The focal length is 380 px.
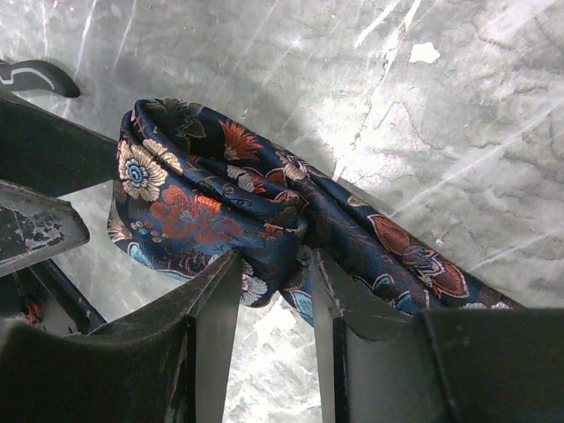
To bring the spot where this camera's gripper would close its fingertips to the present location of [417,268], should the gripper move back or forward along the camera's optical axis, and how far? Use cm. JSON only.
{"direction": "back", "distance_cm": 2.5}

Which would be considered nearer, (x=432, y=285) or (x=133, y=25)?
(x=432, y=285)

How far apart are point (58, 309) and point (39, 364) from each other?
12.90 inches

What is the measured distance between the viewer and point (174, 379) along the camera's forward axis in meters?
0.065

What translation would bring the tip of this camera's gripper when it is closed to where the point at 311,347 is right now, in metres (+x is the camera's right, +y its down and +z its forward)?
(0.016, 0.044, 0.025)

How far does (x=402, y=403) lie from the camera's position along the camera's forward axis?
4.0 cm

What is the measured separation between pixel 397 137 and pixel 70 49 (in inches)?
8.05

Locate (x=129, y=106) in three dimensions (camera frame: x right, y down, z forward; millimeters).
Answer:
(-82, -57, 206)

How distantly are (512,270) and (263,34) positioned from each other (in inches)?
4.72

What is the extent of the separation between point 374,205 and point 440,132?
0.111 feet

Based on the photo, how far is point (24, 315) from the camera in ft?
1.137

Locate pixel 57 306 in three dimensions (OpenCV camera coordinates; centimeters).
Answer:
(-18.2, 7.7, 31.2)

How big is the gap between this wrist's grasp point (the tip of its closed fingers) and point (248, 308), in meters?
0.055

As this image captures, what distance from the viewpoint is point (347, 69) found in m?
0.130

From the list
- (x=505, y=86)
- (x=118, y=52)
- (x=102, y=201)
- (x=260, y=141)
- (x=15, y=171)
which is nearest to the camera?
(x=505, y=86)

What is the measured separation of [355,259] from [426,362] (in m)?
0.099

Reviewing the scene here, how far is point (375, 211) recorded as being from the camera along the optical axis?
0.444 feet

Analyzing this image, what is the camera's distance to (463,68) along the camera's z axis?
4.29 inches

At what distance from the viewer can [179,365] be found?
0.067 meters

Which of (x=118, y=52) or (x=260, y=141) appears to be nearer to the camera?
(x=260, y=141)

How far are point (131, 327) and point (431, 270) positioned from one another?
0.297 ft

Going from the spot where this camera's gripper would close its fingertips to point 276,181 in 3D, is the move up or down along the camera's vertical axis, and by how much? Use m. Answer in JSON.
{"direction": "up", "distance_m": 0.030}

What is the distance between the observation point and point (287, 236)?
13.4 cm

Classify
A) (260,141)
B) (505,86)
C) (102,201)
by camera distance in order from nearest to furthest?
(505,86) → (260,141) → (102,201)

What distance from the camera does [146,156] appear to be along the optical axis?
139 millimetres

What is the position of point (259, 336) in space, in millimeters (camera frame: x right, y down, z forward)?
(-11, 63, 194)

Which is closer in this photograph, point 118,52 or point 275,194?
point 275,194
